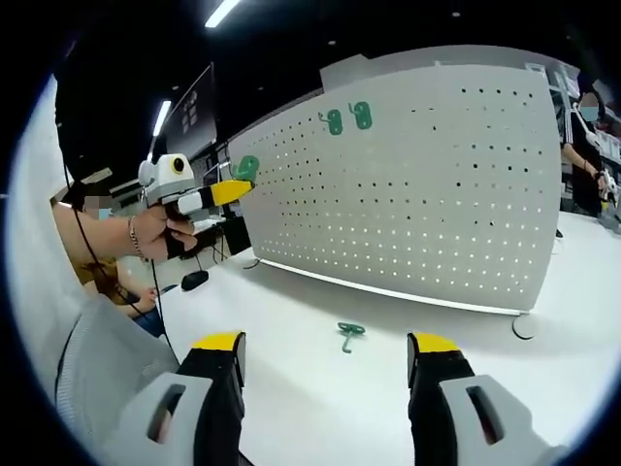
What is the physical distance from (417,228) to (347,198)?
5.01 inches

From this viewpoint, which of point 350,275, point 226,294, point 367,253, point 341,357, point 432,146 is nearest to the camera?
point 432,146

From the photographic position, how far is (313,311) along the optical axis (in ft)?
1.20

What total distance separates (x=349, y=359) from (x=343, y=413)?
0.09 meters

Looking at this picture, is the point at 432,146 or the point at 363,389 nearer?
the point at 363,389

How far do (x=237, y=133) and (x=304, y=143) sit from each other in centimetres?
506.9

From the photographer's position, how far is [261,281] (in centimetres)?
50.4

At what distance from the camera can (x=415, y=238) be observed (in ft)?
0.97

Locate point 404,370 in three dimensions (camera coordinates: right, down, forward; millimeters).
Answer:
(105, 170, 211)

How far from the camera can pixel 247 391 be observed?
0.21 metres

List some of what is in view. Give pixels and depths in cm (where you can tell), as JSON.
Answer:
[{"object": "white table", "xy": [320, 388], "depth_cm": 21.0}, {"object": "person", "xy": [98, 253]}, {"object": "mounted hooks", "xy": [363, 116], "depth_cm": 26.6}]

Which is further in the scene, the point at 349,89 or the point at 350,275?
the point at 350,275

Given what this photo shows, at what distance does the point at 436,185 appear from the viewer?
9.70 inches

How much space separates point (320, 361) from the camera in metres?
0.25

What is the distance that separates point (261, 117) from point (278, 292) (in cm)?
456.3

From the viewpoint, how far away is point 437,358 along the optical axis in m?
0.07

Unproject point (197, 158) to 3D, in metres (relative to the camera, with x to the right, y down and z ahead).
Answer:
(-0.552, -0.354, 0.734)

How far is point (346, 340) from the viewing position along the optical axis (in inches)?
10.98
